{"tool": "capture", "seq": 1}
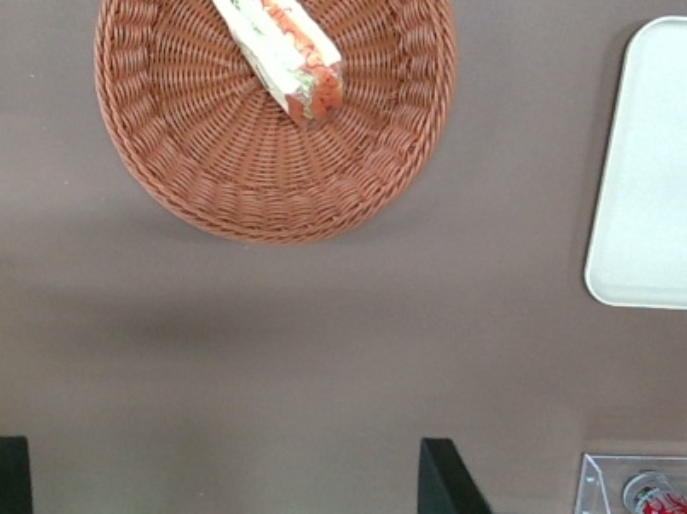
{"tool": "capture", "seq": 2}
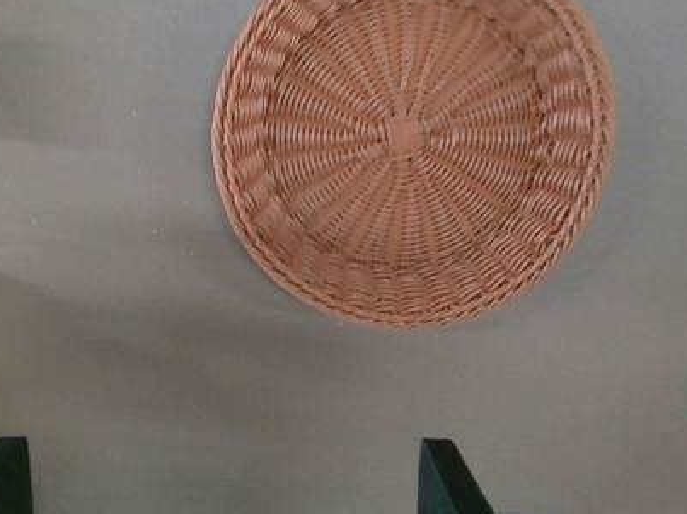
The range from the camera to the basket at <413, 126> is 20.7 inches.
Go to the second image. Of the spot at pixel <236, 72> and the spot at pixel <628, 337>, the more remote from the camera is the spot at pixel <628, 337>.
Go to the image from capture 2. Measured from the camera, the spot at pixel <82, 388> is 22.8 inches away.
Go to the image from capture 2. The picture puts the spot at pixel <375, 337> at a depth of 23.0 inches.
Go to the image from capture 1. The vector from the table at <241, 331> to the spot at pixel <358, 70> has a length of 10.7 inches.
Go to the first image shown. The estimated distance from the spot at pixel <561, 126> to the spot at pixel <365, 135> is 7.1 inches.
